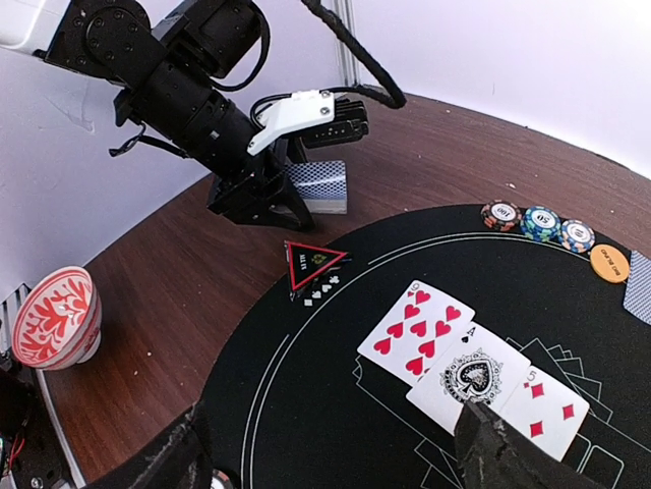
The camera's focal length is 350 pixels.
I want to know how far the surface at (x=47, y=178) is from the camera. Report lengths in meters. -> The surface at (x=47, y=178) sits about 0.326 meters away.
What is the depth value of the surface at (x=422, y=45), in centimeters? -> 54.1 centimeters from the camera.
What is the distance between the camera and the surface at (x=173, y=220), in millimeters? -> 409 millimeters, roughly.
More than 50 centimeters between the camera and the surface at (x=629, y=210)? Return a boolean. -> False
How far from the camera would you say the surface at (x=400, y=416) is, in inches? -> Somewhere near 8.5 inches.
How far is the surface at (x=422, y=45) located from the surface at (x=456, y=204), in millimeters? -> approx 359 millimeters
